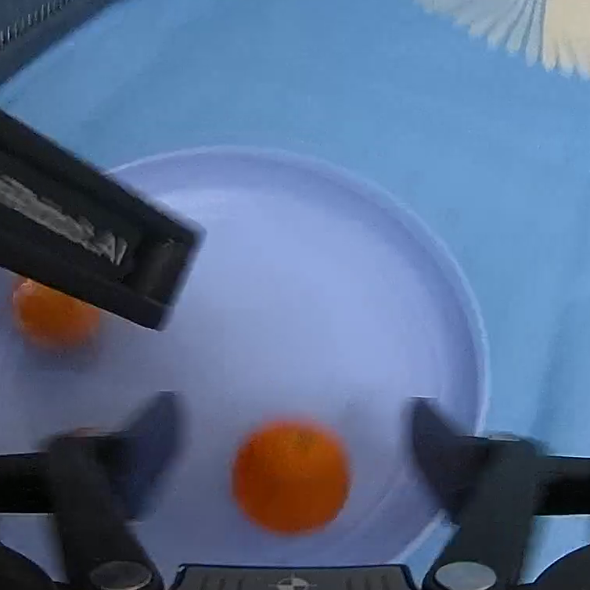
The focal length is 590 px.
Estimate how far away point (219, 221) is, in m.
0.264
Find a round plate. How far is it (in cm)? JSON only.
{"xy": [319, 300], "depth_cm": 24.2}
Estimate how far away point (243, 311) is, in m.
0.240
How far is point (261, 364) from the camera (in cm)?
22.7
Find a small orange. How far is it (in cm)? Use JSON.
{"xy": [293, 474], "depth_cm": 17.3}
